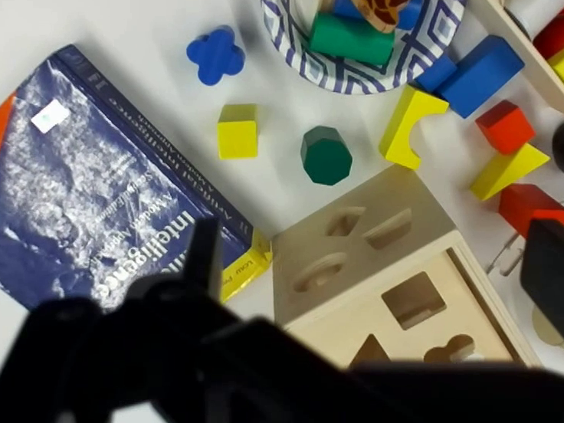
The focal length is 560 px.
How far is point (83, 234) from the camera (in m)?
0.465
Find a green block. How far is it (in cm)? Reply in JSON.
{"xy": [346, 37], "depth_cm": 42.2}
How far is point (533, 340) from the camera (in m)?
0.561
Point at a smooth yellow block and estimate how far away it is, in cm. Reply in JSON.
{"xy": [506, 167], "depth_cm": 46.6}
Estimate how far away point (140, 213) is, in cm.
45.9
